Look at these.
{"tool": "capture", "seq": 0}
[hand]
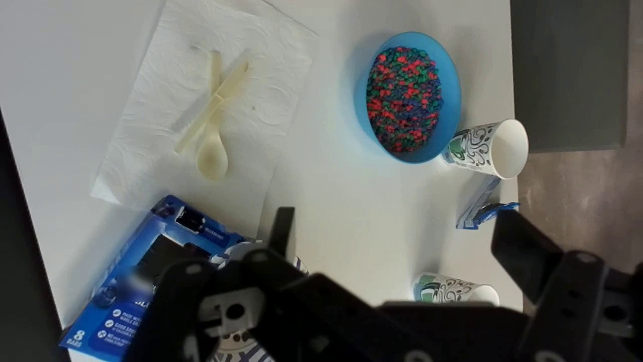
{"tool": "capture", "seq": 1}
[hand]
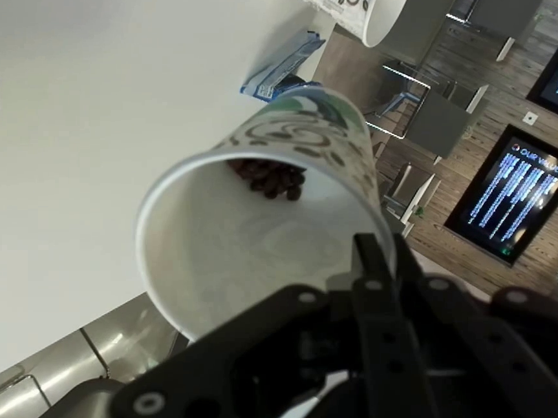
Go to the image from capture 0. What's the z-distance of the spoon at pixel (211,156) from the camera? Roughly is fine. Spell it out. Forty-three centimetres.
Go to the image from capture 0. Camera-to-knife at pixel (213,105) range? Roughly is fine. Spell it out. Forty-three centimetres.
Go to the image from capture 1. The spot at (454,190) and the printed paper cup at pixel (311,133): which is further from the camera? The spot at (454,190).
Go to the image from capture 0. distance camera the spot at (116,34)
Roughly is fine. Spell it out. Thirty-eight centimetres.
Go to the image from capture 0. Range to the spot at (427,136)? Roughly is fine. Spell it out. Fifty-five centimetres.
